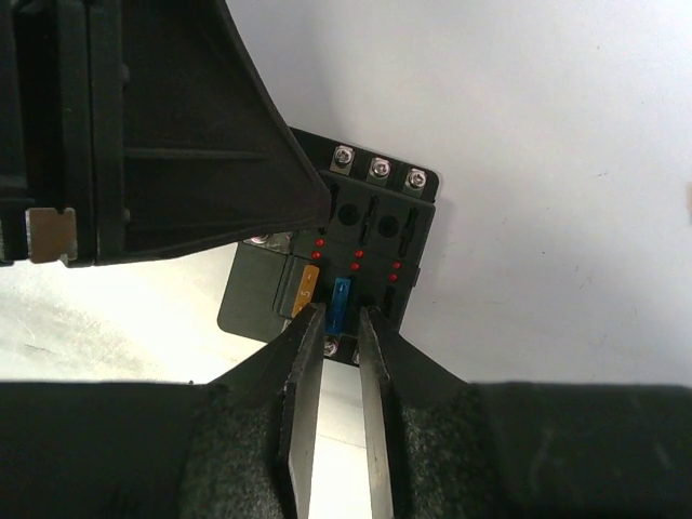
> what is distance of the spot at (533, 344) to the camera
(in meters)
Around 0.19 meters.
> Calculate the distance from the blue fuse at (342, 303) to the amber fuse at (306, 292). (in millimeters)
I get 14 millimeters.
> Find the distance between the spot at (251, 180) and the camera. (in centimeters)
It's 12 centimeters away.
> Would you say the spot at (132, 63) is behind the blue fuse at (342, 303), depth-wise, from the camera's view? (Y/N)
N
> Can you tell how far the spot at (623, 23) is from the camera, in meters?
About 0.18 meters from the camera.
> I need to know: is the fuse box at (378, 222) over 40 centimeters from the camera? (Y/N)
N
